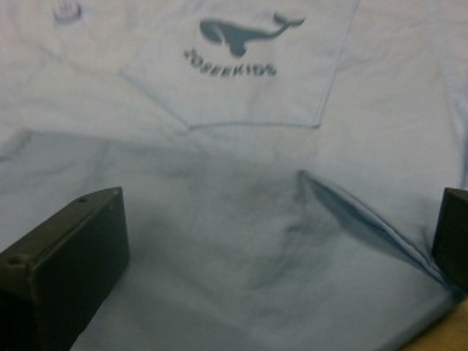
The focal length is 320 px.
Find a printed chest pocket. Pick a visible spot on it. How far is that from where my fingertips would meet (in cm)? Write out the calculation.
Where the fingertips would meet: pixel (276, 193), depth: about 11.2 cm
Printed chest pocket: pixel (234, 62), depth: about 13.7 cm
Forward = object depth - fingertip depth = 13.7 - 11.2 = 2.5 cm
Right of the fingertips: about -1.6 cm
Down from the fingertips: about -5.5 cm
Total distance = sqrt(forward^2 + right^2 + down^2) = sqrt(2.5^2 + (-1.6)^2 + (-5.5)^2) = 6.2 cm
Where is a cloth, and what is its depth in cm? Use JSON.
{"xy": [435, 117], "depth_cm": 10.3}
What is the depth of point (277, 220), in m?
0.086
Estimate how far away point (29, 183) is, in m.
0.096
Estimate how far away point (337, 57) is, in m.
0.138
